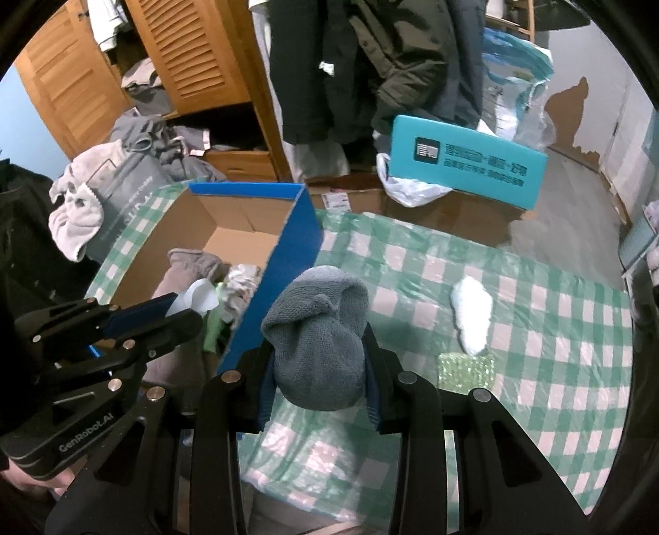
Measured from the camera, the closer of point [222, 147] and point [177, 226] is point [177, 226].
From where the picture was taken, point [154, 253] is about 13 in away.
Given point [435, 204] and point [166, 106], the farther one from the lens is point [166, 106].
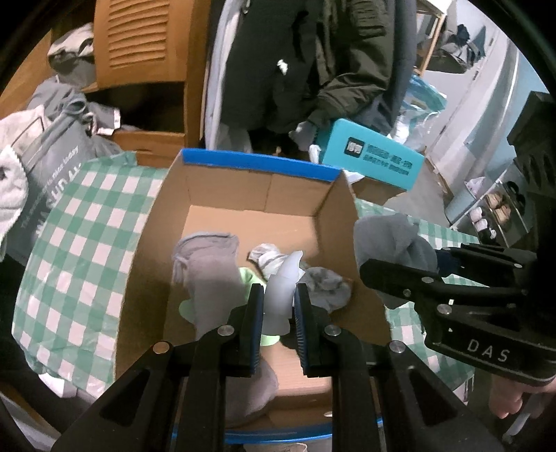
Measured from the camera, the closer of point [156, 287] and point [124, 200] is point [156, 287].
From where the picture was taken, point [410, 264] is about 4 in away.
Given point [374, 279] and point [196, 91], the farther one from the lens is point [196, 91].
